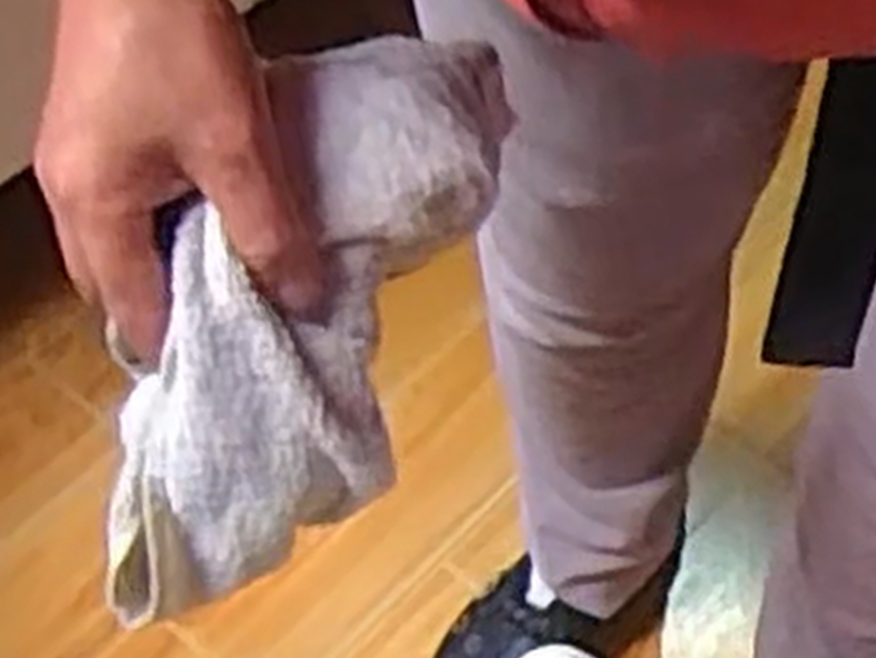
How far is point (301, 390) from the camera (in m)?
0.487
